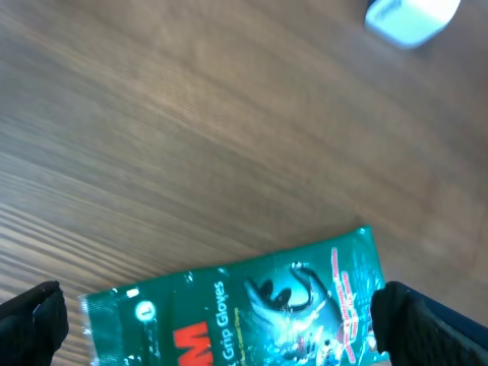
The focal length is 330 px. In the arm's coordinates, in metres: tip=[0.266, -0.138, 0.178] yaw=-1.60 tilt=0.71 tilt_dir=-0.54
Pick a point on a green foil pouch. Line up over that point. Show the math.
Green foil pouch: at (271, 309)
Where the gripper would land: (132, 255)
Error right in the image: about 0.123 m
Error up in the image: about -0.048 m
Image right, in the arm's axes = (cos(yaw), sin(yaw)) = (cos(-1.60), sin(-1.60)) = (-0.029, -1.000)
Image up, in the arm's axes = (-sin(yaw), cos(yaw)) = (1.000, -0.029)
Move = error right * image right + error up * image up = 0.123 * (-0.029, -1.000) + (-0.048) * (1.000, -0.029) = (-0.052, -0.122) m
New position = tip + move = (0.266, -0.138) + (-0.052, -0.122) = (0.214, -0.260) m
Distance to move = sqrt((-0.052)^2 + (-0.122)^2) = 0.133 m
Lined up to begin with (within 0.02 m)? 0.133 >= 0.02, so no
